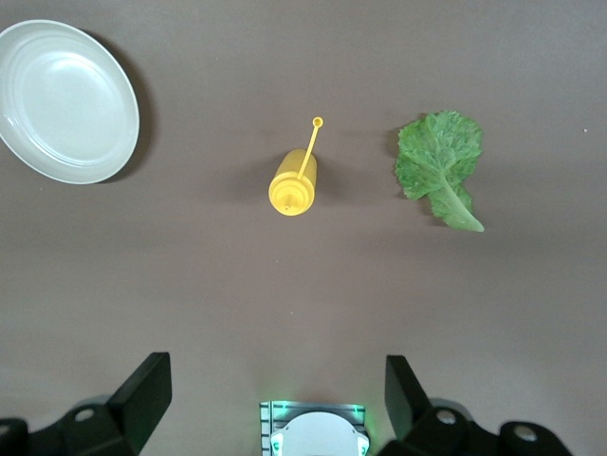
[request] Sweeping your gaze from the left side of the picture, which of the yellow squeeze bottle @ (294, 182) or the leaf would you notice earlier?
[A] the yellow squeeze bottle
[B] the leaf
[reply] [A] the yellow squeeze bottle
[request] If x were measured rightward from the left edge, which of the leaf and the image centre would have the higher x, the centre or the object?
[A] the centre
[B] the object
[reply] [B] the object
